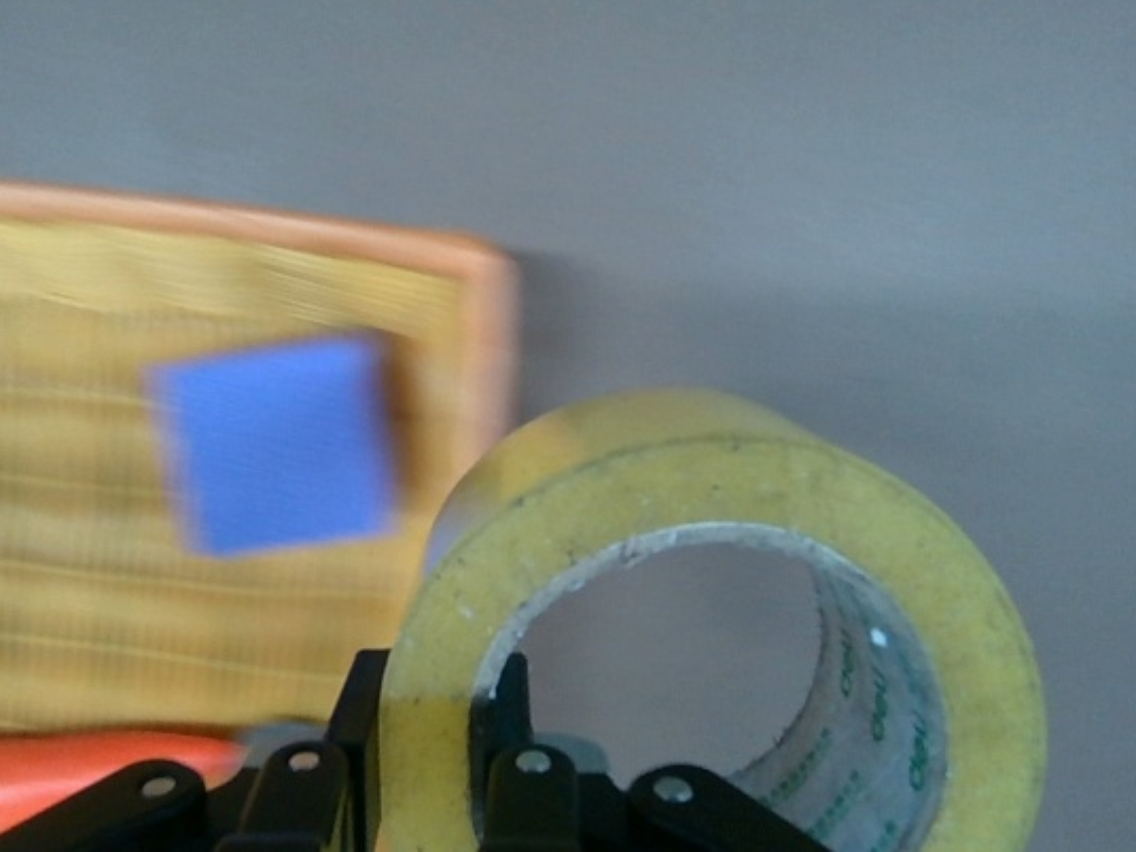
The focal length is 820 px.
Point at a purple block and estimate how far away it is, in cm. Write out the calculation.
Position in the image: (276, 439)
Edge pixels: (169, 460), (385, 434)
Size in pixels = sqrt((385 - 169)^2 + (460 - 434)^2) = 218 px
Actual size: about 6.6 cm
Distance = focal length * actual size / size in pixels = 820 * 6.6 / 218 = 24.8 cm
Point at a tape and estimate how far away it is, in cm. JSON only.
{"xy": [717, 647], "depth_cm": 33.2}
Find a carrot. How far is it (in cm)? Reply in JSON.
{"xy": [20, 795], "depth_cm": 30.7}
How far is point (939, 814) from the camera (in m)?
0.134
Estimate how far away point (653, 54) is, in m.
0.293
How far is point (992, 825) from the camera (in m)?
0.134
